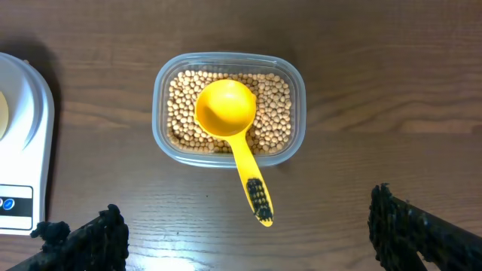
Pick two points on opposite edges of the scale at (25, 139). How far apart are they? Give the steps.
Physical size ≈ 21.2 cm
Edge pixels: (27, 63), (27, 234)
Size in the image = 234 − 63 = 171 px
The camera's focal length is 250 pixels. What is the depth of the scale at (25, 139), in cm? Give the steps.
Distance = focal length × physical size ÷ size in the image = 250 × 21.2 ÷ 171 = 31.0 cm
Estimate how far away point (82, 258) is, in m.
0.074
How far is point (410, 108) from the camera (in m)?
0.346
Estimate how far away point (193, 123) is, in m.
0.273
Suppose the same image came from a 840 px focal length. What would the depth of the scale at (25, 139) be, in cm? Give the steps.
Distance = focal length × physical size ÷ size in the image = 840 × 21.2 ÷ 171 = 104.1 cm
